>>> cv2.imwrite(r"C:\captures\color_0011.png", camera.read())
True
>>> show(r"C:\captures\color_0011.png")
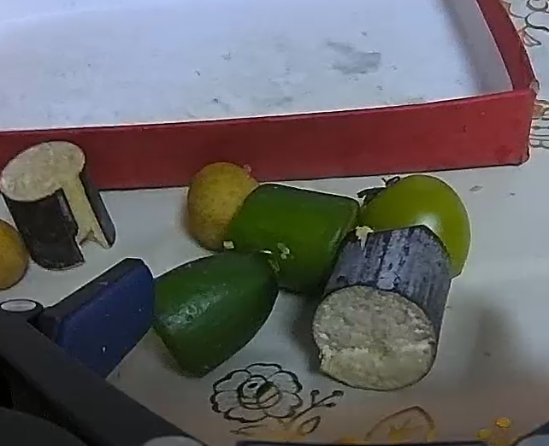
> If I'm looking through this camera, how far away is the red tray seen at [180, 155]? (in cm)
23.2 cm
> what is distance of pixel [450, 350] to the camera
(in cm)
18.0 cm
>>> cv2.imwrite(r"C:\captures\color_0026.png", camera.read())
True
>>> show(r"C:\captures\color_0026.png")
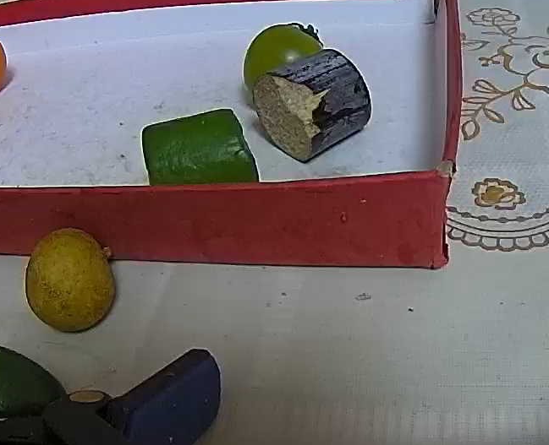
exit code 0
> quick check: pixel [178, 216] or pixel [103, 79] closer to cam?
Pixel [178, 216]
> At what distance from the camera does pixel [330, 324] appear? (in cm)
17.3 cm
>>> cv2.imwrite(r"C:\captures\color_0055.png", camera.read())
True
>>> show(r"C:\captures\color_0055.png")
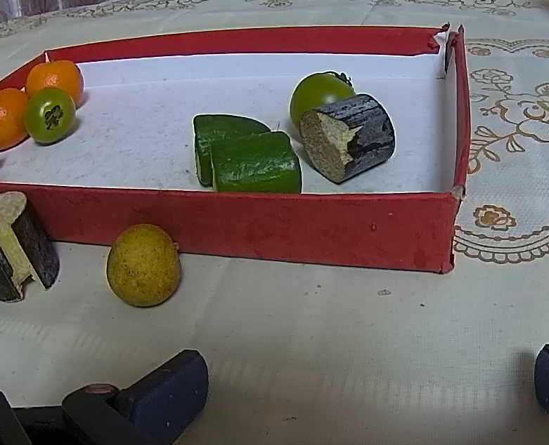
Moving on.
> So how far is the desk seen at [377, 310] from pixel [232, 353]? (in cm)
5.1 cm
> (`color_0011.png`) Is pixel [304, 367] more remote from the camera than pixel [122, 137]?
No
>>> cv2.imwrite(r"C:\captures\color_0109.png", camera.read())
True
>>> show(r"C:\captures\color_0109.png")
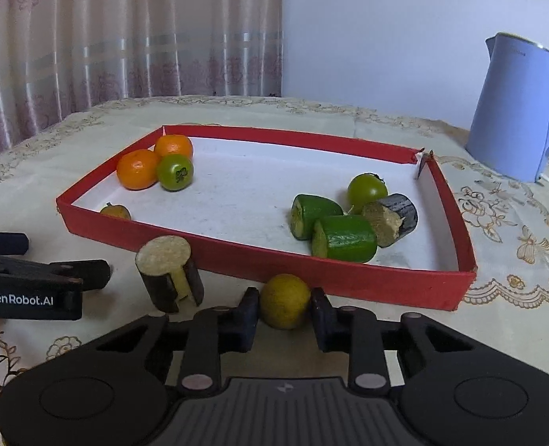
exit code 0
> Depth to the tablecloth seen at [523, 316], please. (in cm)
14.7 cm
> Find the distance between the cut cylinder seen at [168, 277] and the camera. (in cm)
14.6 cm
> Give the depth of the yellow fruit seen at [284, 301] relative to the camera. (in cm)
14.3 cm
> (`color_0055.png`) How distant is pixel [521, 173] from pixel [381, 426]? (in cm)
15.2 cm
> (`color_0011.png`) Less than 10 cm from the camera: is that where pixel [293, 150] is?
No
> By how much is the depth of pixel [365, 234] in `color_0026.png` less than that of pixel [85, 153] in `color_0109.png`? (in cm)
19.3 cm
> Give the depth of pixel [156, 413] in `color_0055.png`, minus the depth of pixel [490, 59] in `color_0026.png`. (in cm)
-17.9 cm
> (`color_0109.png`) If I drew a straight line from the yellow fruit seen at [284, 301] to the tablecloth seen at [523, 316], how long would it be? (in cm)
17.6 cm
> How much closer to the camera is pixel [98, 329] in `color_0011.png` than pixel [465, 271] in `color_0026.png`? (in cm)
6.8 cm
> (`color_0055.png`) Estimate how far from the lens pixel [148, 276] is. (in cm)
17.9 cm
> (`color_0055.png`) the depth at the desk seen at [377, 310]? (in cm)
17.4 cm
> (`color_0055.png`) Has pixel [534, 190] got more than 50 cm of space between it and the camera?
No
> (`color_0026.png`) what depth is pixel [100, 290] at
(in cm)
17.8 cm
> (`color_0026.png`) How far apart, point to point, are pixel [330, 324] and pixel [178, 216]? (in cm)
5.3 cm
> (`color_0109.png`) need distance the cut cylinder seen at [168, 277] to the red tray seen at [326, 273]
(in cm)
8.4 cm
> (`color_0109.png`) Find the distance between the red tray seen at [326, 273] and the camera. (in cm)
15.9 cm
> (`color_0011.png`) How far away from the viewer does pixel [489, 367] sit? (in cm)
17.4 cm
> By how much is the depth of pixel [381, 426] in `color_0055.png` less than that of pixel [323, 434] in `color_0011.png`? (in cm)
2.6 cm
